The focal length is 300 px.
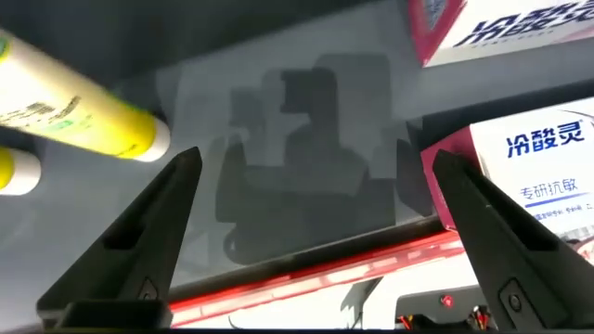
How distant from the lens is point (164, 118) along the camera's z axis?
0.195 m

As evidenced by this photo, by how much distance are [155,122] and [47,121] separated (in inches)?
2.56

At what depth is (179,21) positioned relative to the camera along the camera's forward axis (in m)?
0.206

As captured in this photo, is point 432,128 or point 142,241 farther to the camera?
point 432,128

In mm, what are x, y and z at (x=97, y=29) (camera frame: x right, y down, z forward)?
(-142, -101, 214)

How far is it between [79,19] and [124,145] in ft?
0.428

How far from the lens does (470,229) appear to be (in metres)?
0.103

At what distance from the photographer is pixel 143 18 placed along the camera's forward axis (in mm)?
211

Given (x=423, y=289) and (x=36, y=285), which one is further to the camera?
(x=423, y=289)

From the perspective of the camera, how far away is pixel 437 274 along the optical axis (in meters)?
0.826

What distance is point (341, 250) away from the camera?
0.172 meters

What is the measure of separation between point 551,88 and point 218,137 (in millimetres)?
189

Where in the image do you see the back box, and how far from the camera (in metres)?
(502,22), 0.133 metres

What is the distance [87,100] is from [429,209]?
17.3 centimetres

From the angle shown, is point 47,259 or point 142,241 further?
point 47,259

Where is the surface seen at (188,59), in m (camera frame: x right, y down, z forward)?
(-0.072, -0.074, 0.200)

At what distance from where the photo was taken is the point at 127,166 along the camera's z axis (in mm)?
192

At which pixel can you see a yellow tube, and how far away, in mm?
(75, 106), 121 mm

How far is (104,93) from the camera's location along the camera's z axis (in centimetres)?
14.0
